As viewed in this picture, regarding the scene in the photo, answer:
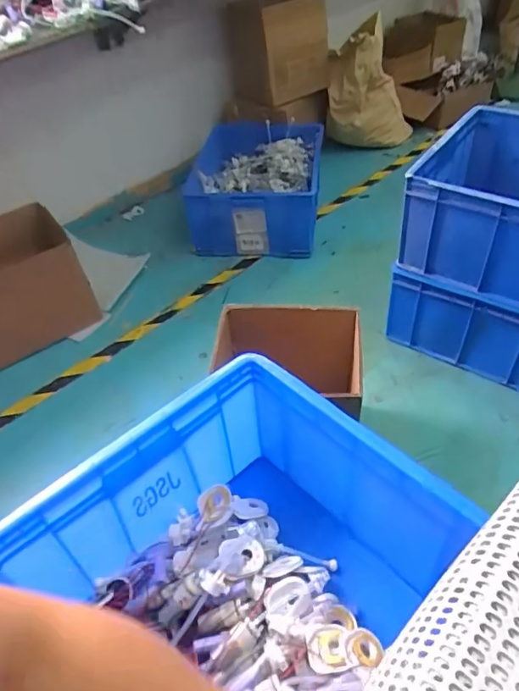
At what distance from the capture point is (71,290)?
131.9 centimetres

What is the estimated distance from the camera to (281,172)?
5.438 feet

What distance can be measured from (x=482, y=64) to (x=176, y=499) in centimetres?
264.1

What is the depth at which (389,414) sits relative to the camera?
1.17m

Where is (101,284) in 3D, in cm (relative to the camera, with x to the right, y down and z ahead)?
(-49.0, -18.8, 152.7)

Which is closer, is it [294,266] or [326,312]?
[326,312]

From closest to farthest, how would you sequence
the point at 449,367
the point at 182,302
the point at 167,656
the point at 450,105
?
the point at 167,656
the point at 449,367
the point at 182,302
the point at 450,105

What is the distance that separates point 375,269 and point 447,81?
1.31 m

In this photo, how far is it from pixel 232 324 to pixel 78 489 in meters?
0.51

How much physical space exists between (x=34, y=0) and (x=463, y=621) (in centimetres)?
127.0

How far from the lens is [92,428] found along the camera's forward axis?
126.3cm

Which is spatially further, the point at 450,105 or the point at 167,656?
the point at 450,105

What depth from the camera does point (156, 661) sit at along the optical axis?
0.31 meters

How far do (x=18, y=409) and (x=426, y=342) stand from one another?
3.393 ft

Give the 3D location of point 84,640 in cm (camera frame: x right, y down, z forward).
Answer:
(-10.6, 17.9, 29.8)

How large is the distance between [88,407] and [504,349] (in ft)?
3.35

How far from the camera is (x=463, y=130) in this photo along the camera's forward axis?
3.902ft

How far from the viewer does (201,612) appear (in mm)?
601

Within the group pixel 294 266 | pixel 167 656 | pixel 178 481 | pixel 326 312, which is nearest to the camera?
pixel 167 656

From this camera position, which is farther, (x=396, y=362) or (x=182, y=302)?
(x=182, y=302)

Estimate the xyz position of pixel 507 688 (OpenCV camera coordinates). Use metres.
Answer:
(0.079, 0.109, 0.156)

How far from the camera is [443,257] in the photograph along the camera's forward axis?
1.10m

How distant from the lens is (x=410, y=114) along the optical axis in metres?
2.24
